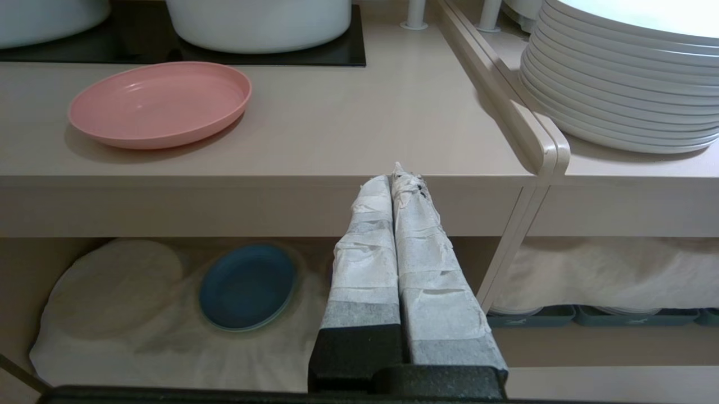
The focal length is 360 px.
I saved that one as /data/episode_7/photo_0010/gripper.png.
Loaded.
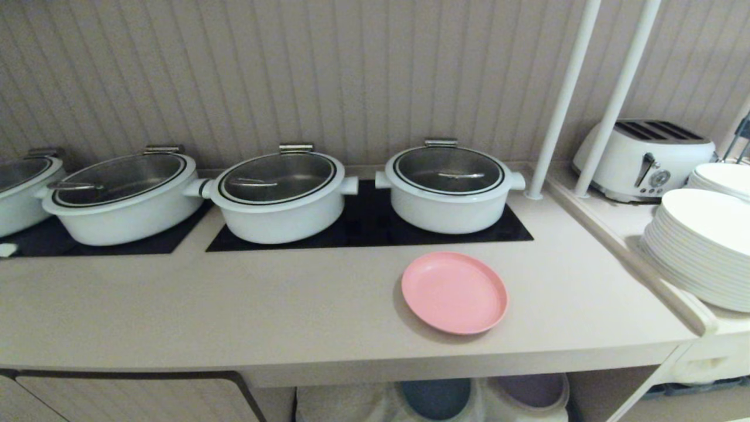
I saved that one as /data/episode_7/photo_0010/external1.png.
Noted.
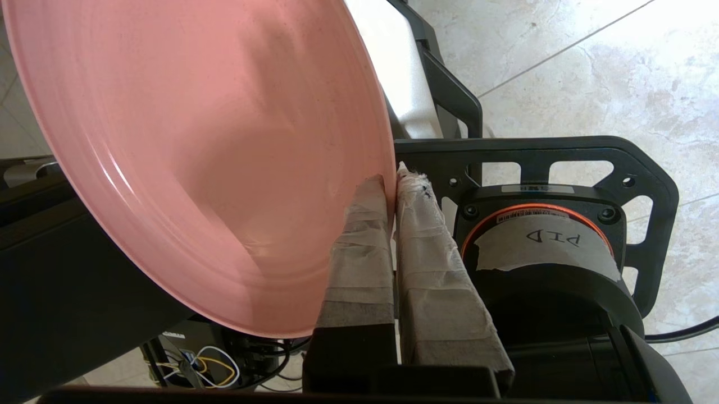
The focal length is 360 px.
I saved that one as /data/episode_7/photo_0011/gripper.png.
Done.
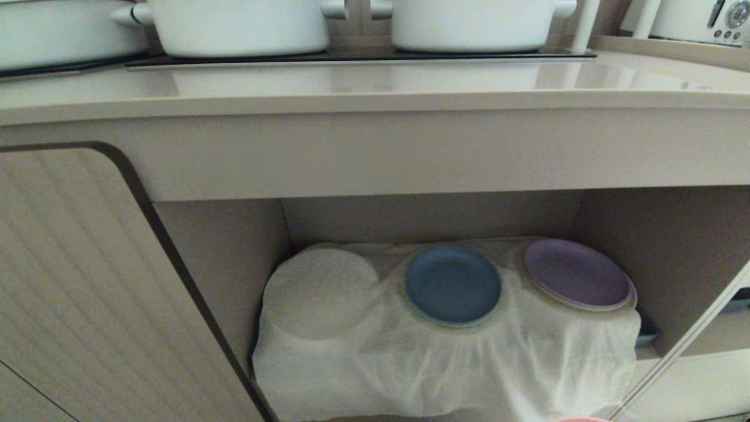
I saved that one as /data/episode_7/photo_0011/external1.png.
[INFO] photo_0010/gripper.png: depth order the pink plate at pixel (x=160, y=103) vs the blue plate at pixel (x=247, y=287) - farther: the blue plate
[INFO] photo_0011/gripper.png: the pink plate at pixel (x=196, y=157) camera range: 8.2 inches
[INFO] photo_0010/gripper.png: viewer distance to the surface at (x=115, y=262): 30.2 inches
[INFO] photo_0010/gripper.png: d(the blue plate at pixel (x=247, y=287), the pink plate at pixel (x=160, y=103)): 16.2 inches
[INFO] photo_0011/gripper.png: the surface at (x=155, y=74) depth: 7.4 inches
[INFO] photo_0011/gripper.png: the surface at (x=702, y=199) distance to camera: 23.9 inches
